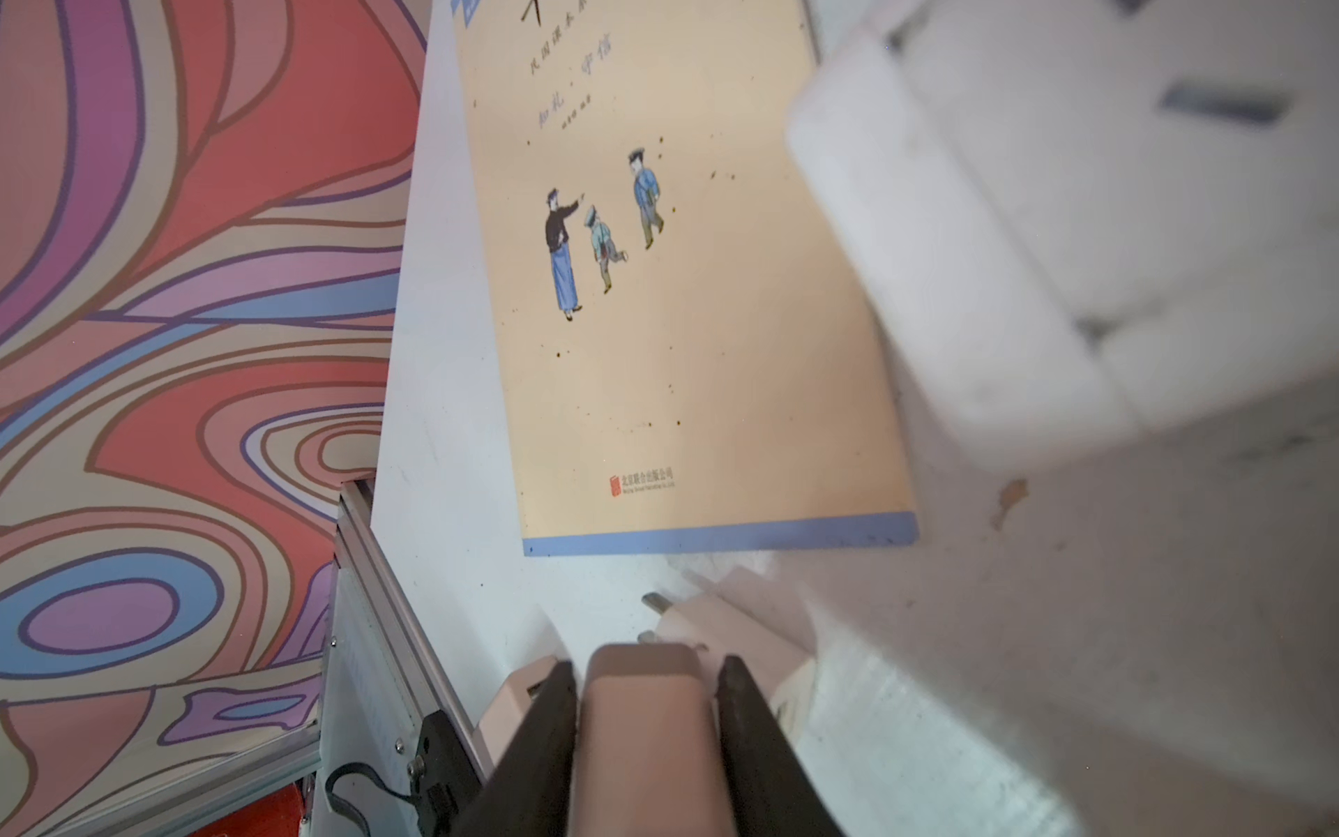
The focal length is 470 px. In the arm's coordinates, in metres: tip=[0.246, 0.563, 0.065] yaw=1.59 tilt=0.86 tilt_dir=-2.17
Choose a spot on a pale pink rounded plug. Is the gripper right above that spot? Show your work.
Pale pink rounded plug: at (643, 730)
Going straight down, the gripper lands at: (774, 610)
Offset right in the picture ~ 0.012 m, after correcting for the viewing angle (in raw pixels, the point is left of the landing spot)
Offset up in the picture ~ 0.004 m
Picture right, in the arm's axes = (cos(yaw), sin(yaw)) = (cos(1.59), sin(1.59)) = (-0.019, 1.000)
Picture up, in the arm's axes = (-sin(yaw), cos(yaw)) = (-1.000, -0.019)
Move = offset right * picture right + offset up * picture up = 0.012 * (-0.019, 1.000) + 0.004 * (-1.000, -0.019) = (-0.004, 0.012) m
New position = tip + move = (0.246, 0.563) + (-0.004, 0.012) = (0.242, 0.575) m
Distance to move = sqrt((-0.004)**2 + 0.012**2) = 0.013 m
Lined up (within 0.02 m)? 0.013 < 0.02, so yes
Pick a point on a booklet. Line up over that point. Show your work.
Booklet: at (688, 291)
Going straight down, the gripper lands at: (774, 610)
Offset right in the picture ~ -0.027 m
Offset up in the picture ~ 0.088 m
Picture right, in the arm's axes = (cos(yaw), sin(yaw)) = (cos(1.59), sin(1.59)) = (-0.019, 1.000)
Picture up, in the arm's axes = (-sin(yaw), cos(yaw)) = (-1.000, -0.019)
Move = offset right * picture right + offset up * picture up = -0.027 * (-0.019, 1.000) + 0.088 * (-1.000, -0.019) = (-0.087, -0.029) m
New position = tip + move = (0.246, 0.563) + (-0.087, -0.029) = (0.159, 0.534) m
Distance to move = sqrt((-0.087)**2 + (-0.029)**2) = 0.092 m
Already lined up (within 0.02 m)? 0.092 >= 0.02, so no
